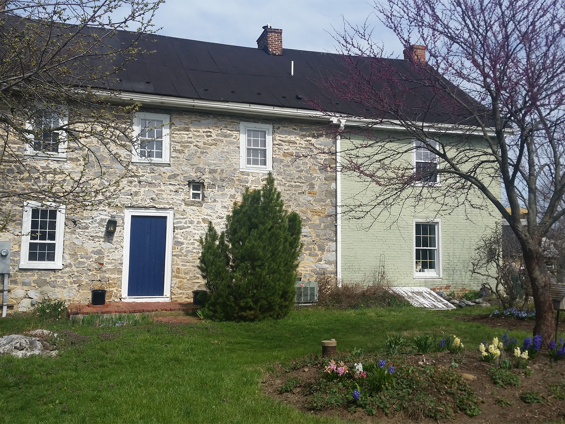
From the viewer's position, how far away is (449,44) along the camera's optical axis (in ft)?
22.5

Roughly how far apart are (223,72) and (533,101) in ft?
31.6

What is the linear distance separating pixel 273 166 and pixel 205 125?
203 centimetres

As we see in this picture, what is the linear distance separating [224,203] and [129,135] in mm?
4919

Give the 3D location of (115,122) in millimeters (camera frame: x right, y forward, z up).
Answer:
(-2266, 6682, 1214)

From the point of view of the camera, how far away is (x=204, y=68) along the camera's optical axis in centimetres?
1379

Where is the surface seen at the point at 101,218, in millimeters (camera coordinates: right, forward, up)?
(-4204, 11386, -145)

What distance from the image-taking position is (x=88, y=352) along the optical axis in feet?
21.6

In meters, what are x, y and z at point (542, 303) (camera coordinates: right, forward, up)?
(3.29, 6.34, -1.16)

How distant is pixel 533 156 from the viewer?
6.68 m

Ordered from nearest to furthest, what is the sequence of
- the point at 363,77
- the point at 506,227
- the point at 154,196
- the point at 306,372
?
the point at 306,372 → the point at 363,77 → the point at 154,196 → the point at 506,227

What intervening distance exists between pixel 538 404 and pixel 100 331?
21.0 ft

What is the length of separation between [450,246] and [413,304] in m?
2.55

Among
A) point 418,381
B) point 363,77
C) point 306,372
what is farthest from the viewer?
point 363,77

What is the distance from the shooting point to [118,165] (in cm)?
1167

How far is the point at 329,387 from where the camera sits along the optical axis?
5.02 m

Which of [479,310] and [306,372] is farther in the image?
[479,310]

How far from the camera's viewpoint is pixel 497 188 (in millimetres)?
14951

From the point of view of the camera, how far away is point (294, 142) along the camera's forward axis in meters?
13.1

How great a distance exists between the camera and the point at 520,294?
12.5m

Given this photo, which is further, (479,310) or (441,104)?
(479,310)

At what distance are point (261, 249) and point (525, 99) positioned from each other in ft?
17.2

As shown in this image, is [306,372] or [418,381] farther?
[306,372]
